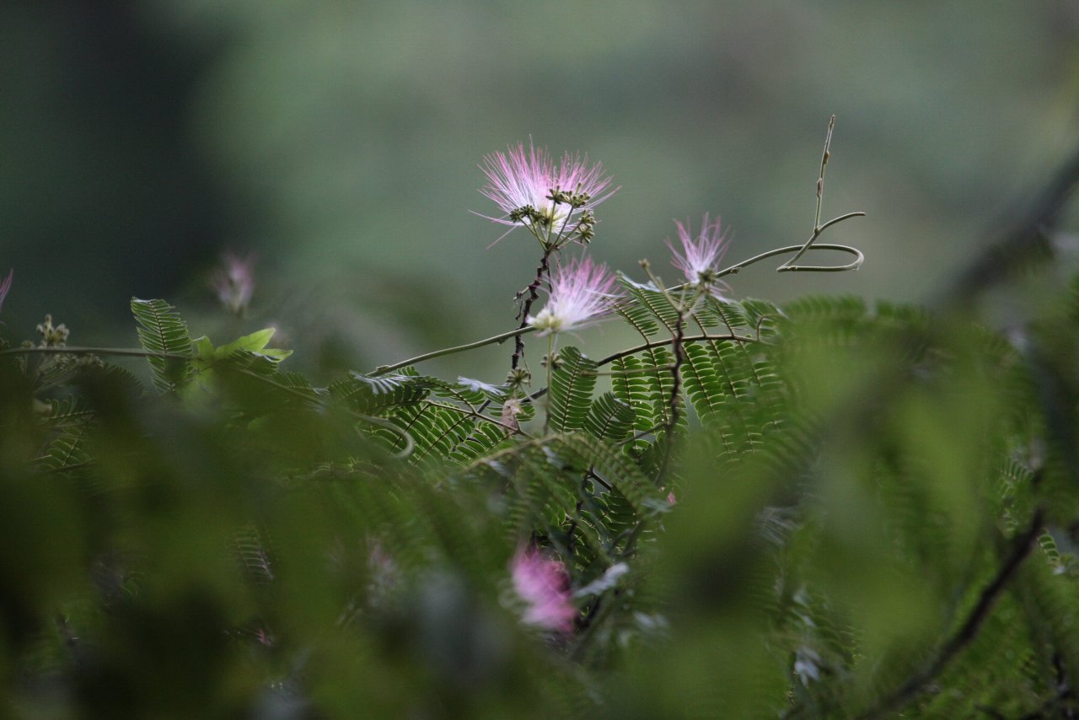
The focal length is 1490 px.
Q: Estimate the distance from the camera to the pink silk tree flower at (543, 189). Use a full sentence.
A: The camera is separated from the pink silk tree flower at (543, 189) by 71.8 centimetres.
Q: how far between the spot at (160, 565) and the fern-like compound leaf at (163, 342)
Use a full sentence.
A: In the real scene, the spot at (160, 565) and the fern-like compound leaf at (163, 342) are separated by 23.3 centimetres, point to point.
Q: Are the camera and the green leaflet at (378, 391) less than 100 centimetres apart?
A: Yes.
Q: How much further away from here is the fern-like compound leaf at (163, 342) than the spot at (301, 426)? Use a full sentence.
A: The distance from the camera to the fern-like compound leaf at (163, 342) exceeds that to the spot at (301, 426) by 19.1 centimetres.
